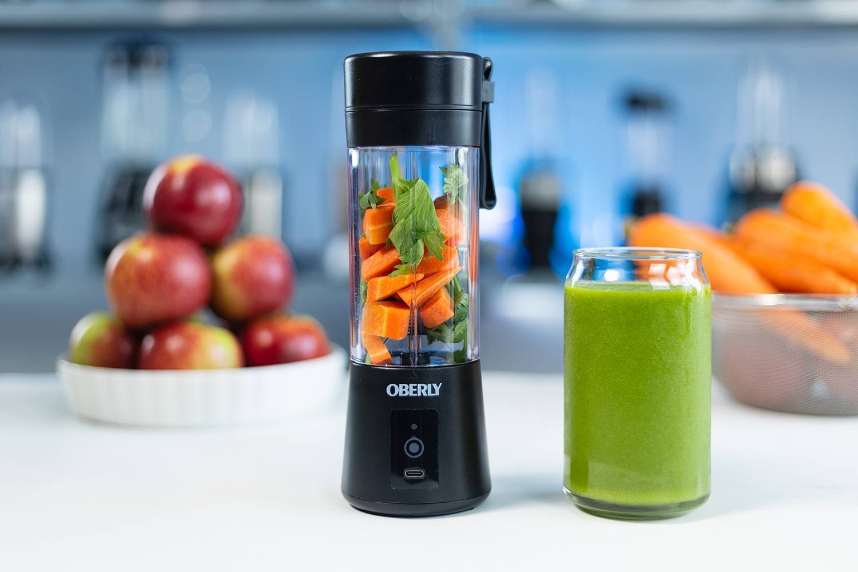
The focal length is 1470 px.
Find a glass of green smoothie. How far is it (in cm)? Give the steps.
Location: (636, 381)
Edge pixels: (636, 248), (636, 518)
Apparent span = 518 − 248 = 270 px
Actual span ≈ 13.8 cm
Distance = focal length × actual span ÷ apparent span = 1470 × 13.8 ÷ 270 = 75.1 cm
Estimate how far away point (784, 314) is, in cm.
101.7
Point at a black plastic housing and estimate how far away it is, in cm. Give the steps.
Location: (416, 420)
Edge pixels: (408, 515), (423, 367)
Apparent span = √((423 − 408)² + (515 − 367)²) = 149 px
Actual span ≈ 7.8 cm
Distance = focal length × actual span ÷ apparent span = 1470 × 7.8 ÷ 149 = 77.0 cm
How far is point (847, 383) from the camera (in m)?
1.00
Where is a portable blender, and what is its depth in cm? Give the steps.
Location: (414, 281)
Edge pixels: (414, 515), (418, 55)
Apparent span = √((418 − 414)² + (515 − 55)²) = 460 px
Actual span ≈ 24.2 cm
Distance = focal length × actual span ÷ apparent span = 1470 × 24.2 ÷ 460 = 77.3 cm
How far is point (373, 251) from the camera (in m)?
0.77
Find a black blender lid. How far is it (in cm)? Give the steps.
Location: (421, 103)
Edge pixels: (346, 79), (488, 125)
Apparent span = √((488 − 346)² + (125 − 79)²) = 149 px
Actual span ≈ 7.8 cm
Distance = focal length × actual span ÷ apparent span = 1470 × 7.8 ÷ 149 = 77.0 cm
